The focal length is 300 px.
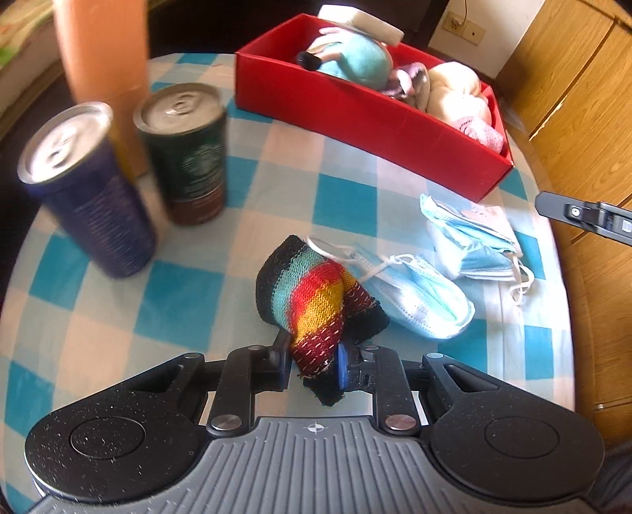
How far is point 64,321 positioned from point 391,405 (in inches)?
8.48

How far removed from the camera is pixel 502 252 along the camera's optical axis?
7.92 inches

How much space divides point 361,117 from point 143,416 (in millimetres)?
263

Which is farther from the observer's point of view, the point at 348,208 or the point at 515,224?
the point at 515,224

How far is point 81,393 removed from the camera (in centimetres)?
13.6

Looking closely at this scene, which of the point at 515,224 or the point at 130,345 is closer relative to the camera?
the point at 130,345

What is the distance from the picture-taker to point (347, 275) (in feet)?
0.477

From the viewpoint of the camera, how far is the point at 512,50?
73.2 cm

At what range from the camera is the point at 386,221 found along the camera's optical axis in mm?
242

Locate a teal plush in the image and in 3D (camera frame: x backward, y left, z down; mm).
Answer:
(356,63), at (-214, -36, -180)

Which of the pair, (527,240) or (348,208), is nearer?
(348,208)

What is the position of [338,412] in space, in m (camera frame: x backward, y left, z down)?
(-0.172, -0.015, 0.092)

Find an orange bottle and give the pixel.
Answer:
(103, 51)

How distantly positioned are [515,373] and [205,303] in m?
0.263

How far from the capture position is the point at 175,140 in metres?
0.129

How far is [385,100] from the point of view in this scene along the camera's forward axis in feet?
0.706

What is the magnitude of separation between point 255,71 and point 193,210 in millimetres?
148

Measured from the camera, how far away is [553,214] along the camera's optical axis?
0.155 meters

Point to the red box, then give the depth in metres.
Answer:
(367, 119), 0.239 metres

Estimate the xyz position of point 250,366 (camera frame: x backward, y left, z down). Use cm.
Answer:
(-8.7, 2.0, 3.1)
